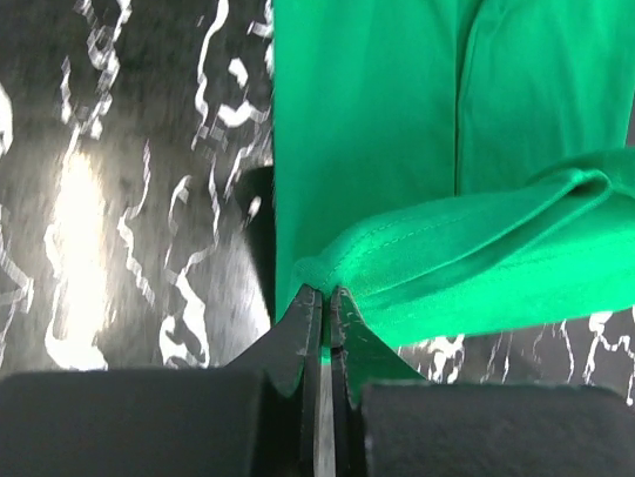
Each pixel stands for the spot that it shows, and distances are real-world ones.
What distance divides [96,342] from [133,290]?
0.112ft

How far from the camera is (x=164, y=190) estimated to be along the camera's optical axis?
23.4cm

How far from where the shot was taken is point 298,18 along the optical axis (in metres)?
0.227

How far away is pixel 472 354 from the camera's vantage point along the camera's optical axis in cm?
30.7

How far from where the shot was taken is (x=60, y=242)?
22.8 cm

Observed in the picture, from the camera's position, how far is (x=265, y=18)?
0.226m

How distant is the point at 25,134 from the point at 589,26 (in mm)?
311

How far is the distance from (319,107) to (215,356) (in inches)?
5.89

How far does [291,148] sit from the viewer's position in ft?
0.794

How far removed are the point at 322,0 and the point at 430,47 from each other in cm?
6.3

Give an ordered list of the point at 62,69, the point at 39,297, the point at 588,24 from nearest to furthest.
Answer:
the point at 62,69 → the point at 39,297 → the point at 588,24

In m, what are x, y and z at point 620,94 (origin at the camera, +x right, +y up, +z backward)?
(0.193, 0.092, -0.281)

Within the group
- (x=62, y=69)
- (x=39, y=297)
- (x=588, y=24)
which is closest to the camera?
(x=62, y=69)

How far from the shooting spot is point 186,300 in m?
0.250

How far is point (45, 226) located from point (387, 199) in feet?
0.573

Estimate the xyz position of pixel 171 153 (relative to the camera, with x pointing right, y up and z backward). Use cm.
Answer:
(-7.2, 4.2, -23.0)

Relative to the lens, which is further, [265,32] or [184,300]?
[184,300]

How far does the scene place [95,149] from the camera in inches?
8.72

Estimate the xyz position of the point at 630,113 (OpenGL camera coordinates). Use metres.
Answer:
(0.206, 0.082, -0.290)

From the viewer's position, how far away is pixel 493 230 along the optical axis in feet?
0.553

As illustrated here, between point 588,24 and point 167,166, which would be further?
point 588,24

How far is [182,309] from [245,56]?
0.446ft
